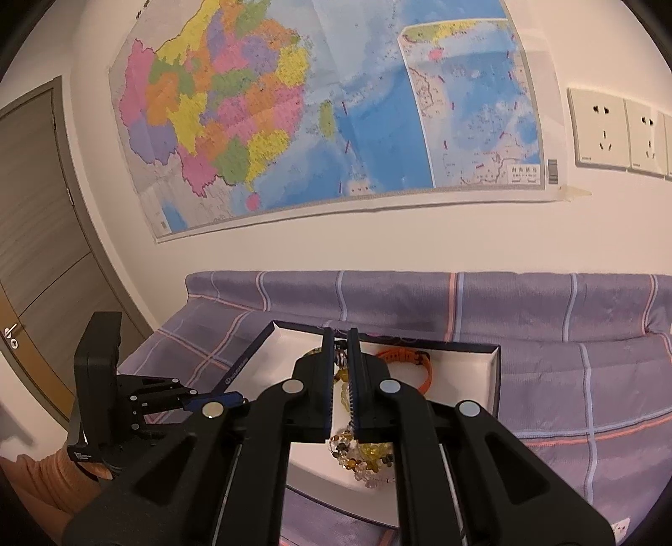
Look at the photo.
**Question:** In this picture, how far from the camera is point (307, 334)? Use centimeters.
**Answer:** Around 33.9 cm.

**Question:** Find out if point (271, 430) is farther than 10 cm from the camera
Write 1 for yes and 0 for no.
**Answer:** 0

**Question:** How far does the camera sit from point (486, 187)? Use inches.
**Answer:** Estimated at 9.5 in.

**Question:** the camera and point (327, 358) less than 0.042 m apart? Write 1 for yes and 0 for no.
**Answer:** 0

